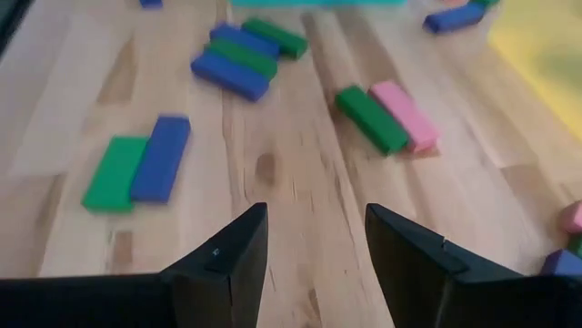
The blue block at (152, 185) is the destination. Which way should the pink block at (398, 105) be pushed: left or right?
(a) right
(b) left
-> b
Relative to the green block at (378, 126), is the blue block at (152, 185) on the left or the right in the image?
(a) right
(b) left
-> b
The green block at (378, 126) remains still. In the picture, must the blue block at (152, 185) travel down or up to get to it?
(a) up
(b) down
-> a
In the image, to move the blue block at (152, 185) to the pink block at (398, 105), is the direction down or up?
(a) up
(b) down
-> a
